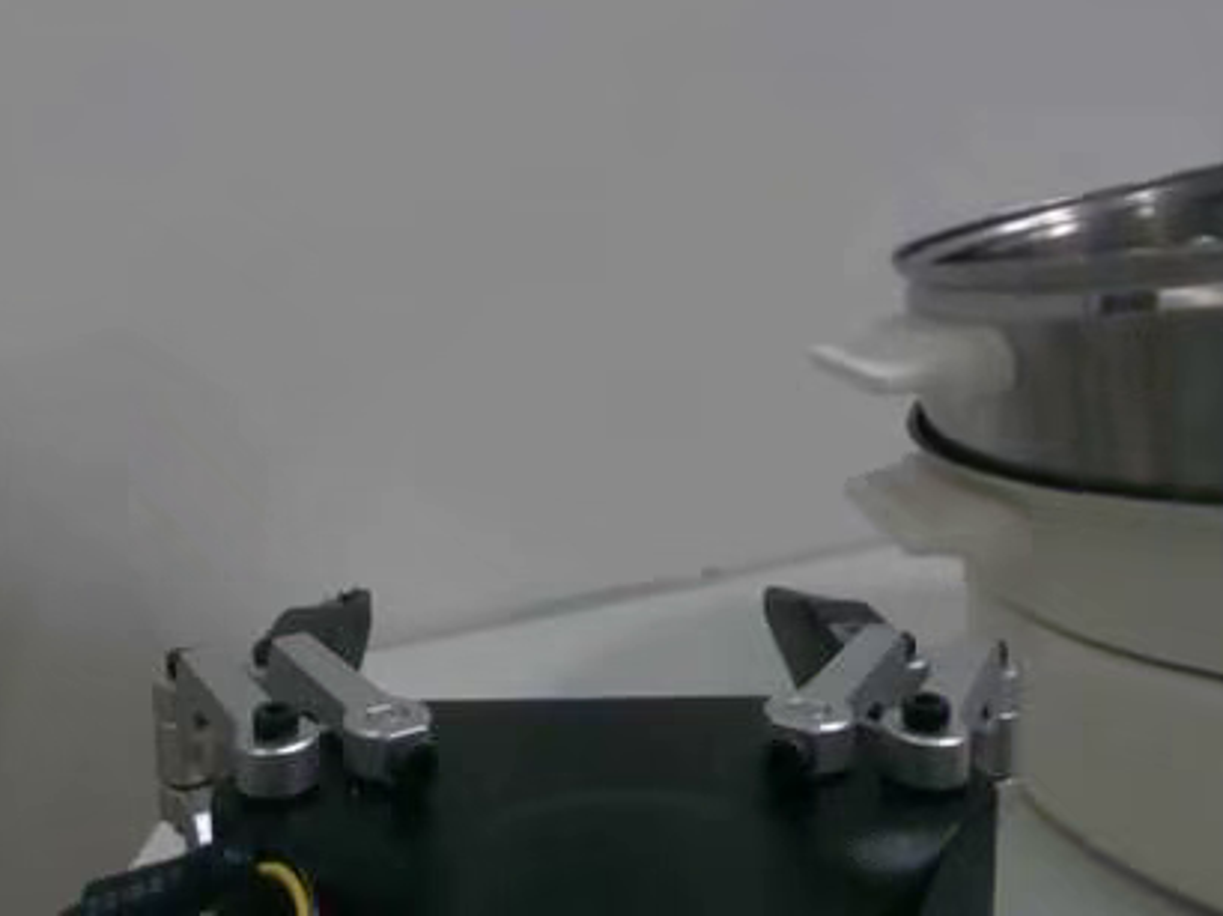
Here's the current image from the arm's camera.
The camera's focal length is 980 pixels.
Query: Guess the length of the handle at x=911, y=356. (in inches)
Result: Somewhere around 2.8in.
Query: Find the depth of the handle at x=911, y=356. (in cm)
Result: I'd say 32.7cm.
